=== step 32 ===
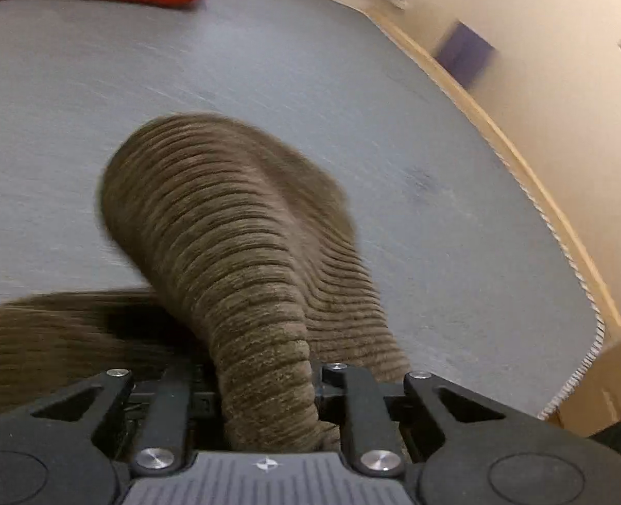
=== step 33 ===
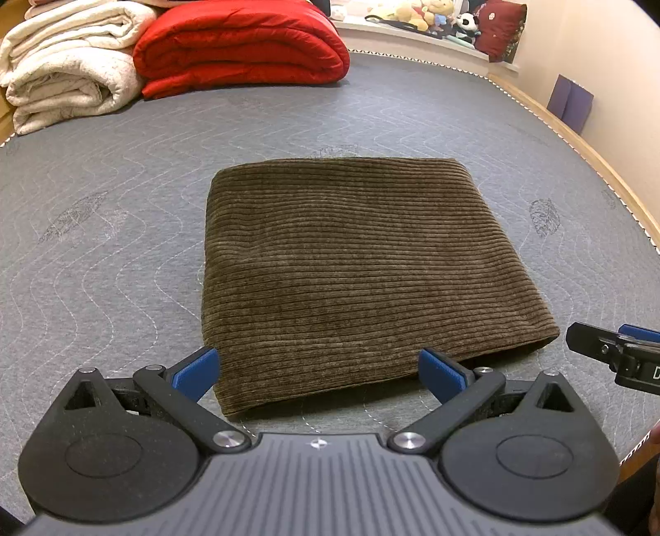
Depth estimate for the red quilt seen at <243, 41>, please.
Seen from the camera, the red quilt seen at <243, 41> lies at a depth of 55.8 cm.

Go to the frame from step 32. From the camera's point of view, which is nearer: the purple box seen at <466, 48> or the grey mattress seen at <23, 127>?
Checking the purple box seen at <466, 48> against the grey mattress seen at <23, 127>, the one with less depth is the grey mattress.

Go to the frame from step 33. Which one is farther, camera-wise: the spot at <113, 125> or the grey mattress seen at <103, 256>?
Between the spot at <113, 125> and the grey mattress seen at <103, 256>, the object deeper in the scene is the spot at <113, 125>.

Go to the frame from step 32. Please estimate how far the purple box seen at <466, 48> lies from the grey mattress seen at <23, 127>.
The distance separating the purple box seen at <466, 48> and the grey mattress seen at <23, 127> is roughly 157.4 cm.

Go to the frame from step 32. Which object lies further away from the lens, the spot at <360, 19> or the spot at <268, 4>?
Looking at the spot at <360, 19> and the spot at <268, 4>, the one further back is the spot at <360, 19>.

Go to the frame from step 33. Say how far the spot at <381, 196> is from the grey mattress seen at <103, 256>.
From the spot at <381, 196> to the grey mattress seen at <103, 256> it is 32.6 cm.

